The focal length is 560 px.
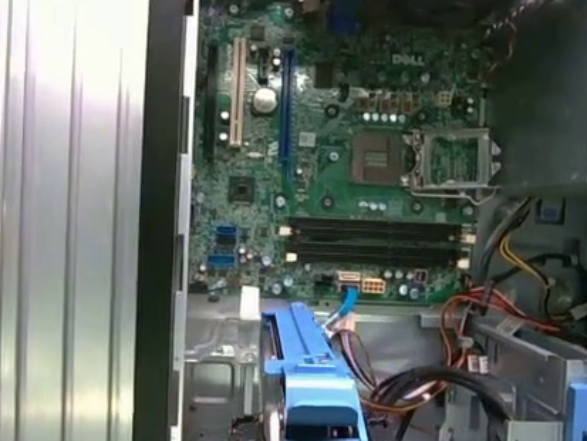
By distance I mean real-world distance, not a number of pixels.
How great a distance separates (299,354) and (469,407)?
0.315 meters

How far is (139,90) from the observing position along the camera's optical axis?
478 mm

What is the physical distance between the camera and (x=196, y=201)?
46.2 cm

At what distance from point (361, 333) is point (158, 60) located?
28.8cm

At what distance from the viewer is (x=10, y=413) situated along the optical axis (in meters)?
0.467

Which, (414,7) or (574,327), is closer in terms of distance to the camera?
(414,7)

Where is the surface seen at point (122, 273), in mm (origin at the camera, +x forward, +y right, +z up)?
(476, -147, -46)

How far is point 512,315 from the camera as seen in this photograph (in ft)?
1.443

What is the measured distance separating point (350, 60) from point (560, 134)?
0.588 ft

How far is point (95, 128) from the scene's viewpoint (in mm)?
475

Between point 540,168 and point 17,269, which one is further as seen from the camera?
point 17,269

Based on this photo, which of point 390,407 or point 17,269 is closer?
point 390,407

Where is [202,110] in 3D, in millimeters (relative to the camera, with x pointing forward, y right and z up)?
(462, -75, 90)

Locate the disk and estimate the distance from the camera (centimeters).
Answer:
(319, 436), 13.7 centimeters

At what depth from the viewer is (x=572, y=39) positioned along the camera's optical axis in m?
0.365

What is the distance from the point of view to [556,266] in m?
0.495

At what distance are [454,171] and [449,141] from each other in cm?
2.5

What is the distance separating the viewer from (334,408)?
0.135 meters
